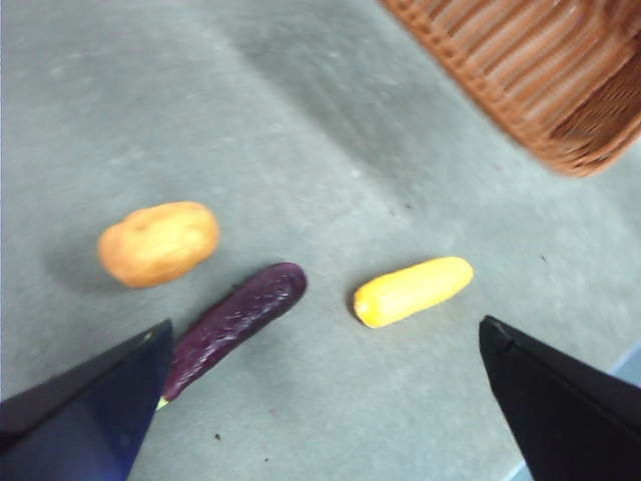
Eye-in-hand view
To move the view from the yellow corn cob over to the eggplant, should the frame pan left or right?

left

Counting sideways only, which of the eggplant or the yellow corn cob sits farther from the right side of the frame?

the eggplant

